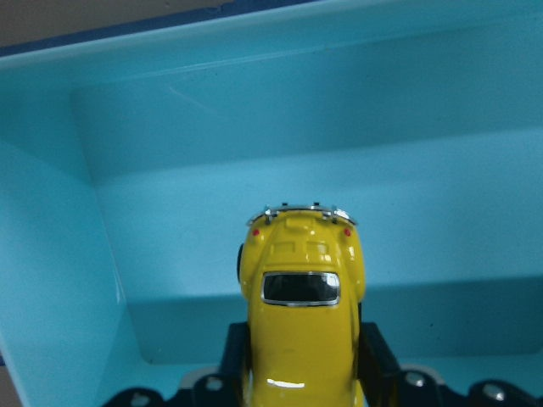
How far into the scene is pixel (364, 365), counting from the camera? Around 143 mm.
Depth reading at pixel (114, 342)? Around 285 mm.
From pixel (456, 103), how far is pixel (50, 147)? Around 244 mm.
For this image, determine the depth of pixel (497, 231). Around 246 mm.
how far away is pixel (78, 217) from the camera in this shot Around 258 mm.
Guess how far pixel (456, 103) is from the lens. Around 227 mm.
does pixel (50, 147) sit further than 200 mm away from the lens
Write 1 for yes and 0 for no. 1
How far into the scene is pixel (194, 324), counting from the camera? Around 298 mm.
